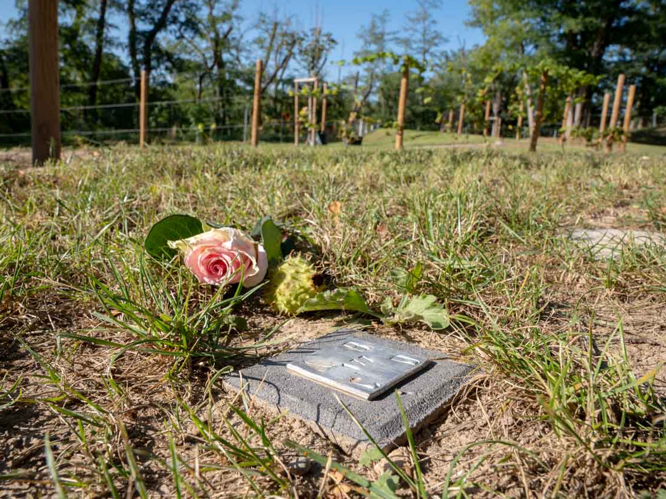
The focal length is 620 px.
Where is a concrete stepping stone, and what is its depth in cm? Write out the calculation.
Position in the image: (366, 410)
Edges: (225, 385), (455, 393)
Size in pixels = √((455 − 225)² + (393 − 385)²) = 230 px
Real size ≈ 16.3 cm
Distance = focal length × real size / size in pixels = 620 × 16.3 / 230 = 43.9 cm
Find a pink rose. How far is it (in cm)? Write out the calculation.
Position in the image: (224, 257)
Edges: (170, 246), (267, 266)
Size in pixels = √((267 − 170)² + (266 − 246)²) = 99 px
Real size ≈ 8.8 cm
Distance = focal length × real size / size in pixels = 620 × 8.8 / 99 = 55.1 cm
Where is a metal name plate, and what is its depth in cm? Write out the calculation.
Position in the image: (359, 367)
Edges: (286, 367), (425, 366)
Size in pixels = √((425 − 286)² + (367 − 366)²) = 139 px
Real size ≈ 10.4 cm
Distance = focal length × real size / size in pixels = 620 × 10.4 / 139 = 46.4 cm
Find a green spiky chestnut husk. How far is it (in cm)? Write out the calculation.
Position in the image: (290, 285)
Edges: (275, 311), (306, 260)
Size in pixels = √((306 − 275)² + (311 − 260)²) = 60 px
Real size ≈ 5.6 cm
Distance = focal length × real size / size in pixels = 620 × 5.6 / 60 = 57.9 cm
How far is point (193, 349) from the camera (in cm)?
47.2
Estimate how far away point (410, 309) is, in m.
0.552
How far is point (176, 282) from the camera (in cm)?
57.3
